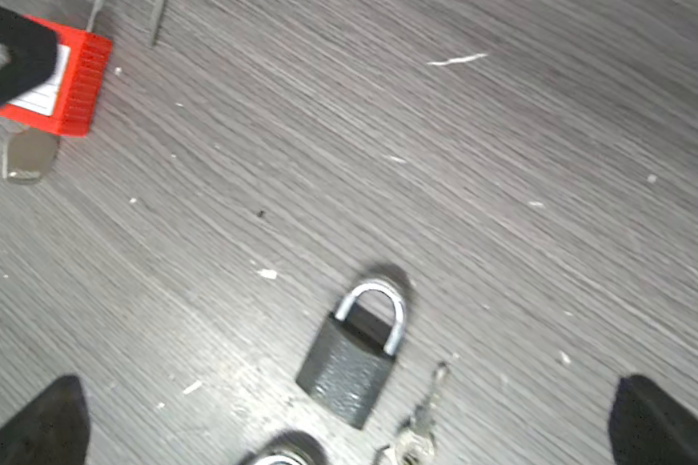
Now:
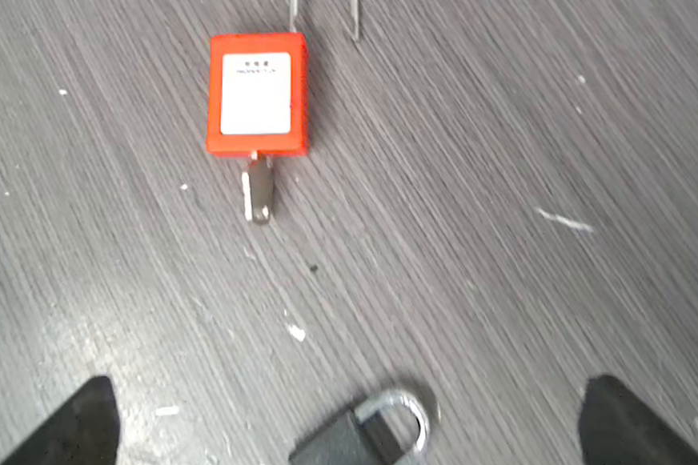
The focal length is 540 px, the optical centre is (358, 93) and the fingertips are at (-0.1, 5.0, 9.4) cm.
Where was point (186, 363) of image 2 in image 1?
[192, 342]
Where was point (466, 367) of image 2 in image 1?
[420, 232]
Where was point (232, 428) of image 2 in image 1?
[249, 378]
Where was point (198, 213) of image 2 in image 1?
[152, 216]
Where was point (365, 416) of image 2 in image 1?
[344, 314]
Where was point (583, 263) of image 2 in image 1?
[488, 89]
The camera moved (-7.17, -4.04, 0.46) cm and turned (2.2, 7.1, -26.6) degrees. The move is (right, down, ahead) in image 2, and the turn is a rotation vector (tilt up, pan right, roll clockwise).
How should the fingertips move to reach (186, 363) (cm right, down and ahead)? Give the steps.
In image 1: (192, 342)
Lens distortion: small
Corrected for the turn = (192, 342) rotated by (-2.2, -7.1, 26.6) degrees = (6, 258)
Disparity in x = 6 - 186 = -180 px
Pixels from centre = 6 - 358 = -352 px
Depth = (focal length * move right - pixels from centre * move ahead) / disparity = (540 * (-7.17) - (-352) * 0.46) / (-180) = (-3871.8 - (-161.92)) / (-180) = -3709.88 / (-180) = 20.6 cm
Right of the camera ~ -6.5 cm
Down from the camera ~ 9.7 cm
Offset = (right, down, depth) - fingertips = (-6.5, 9.7, 20.6) - (-0.1, 5.0, 9.4) = (-6.4, 4.7, 11.2) cm
Between the fingers? no
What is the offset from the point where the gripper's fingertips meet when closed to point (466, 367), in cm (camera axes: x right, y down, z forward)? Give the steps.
In image 1: (420, 232)
Lens distortion: small
Corrected for the turn = (420, 232) rotated by (-2.2, -7.1, 26.6) degrees = (281, 252)
Disparity in x = 281 - 466 = -185 px
Pixels from centre = 281 - 358 = -77 px
Depth = (focal length * move right - pixels from centre * move ahead) / disparity = (540 * (-7.17) - (-77) * 0.46) / (-185) = (-3871.8 - (-35.42)) / (-185) = -3836.38 / (-185) = 20.7 cm
Right of the camera ~ 4.2 cm
Down from the camera ~ 9.9 cm
Offset = (right, down, depth) - fingertips = (4.2, 9.9, 20.7) - (-0.1, 5.0, 9.4) = (4.3, 4.9, 11.3) cm
Between the fingers? no
